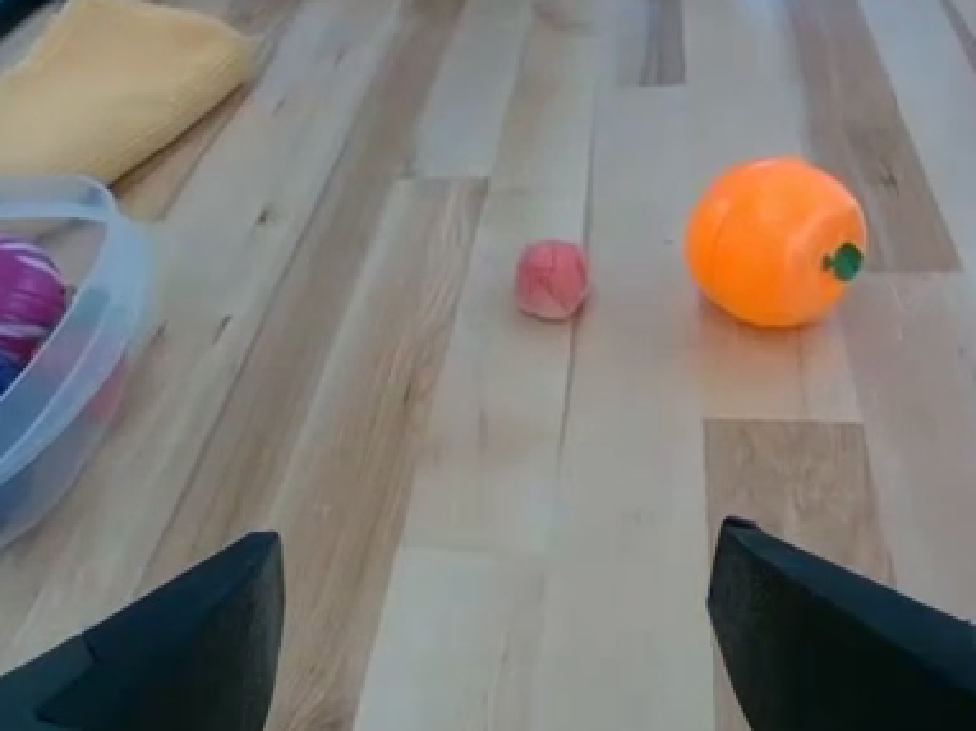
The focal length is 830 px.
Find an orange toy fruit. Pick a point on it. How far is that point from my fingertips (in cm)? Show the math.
Where the fingertips would meet: pixel (491, 566), depth ≈ 11.0 cm
Orange toy fruit: pixel (777, 223), depth ≈ 26.1 cm
Forward = object depth − fingertip depth = 26.1 − 11.0 = 15.1 cm
Right of the fingertips ≈ 10.5 cm
Down from the fingertips ≈ -8.2 cm
Total distance = √(forward² + right² + down²) = √(15.1² + 10.5² + (-8.2)²) = 20.1 cm
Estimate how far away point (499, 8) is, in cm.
52.6
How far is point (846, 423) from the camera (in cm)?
25.9
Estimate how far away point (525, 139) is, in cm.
40.9
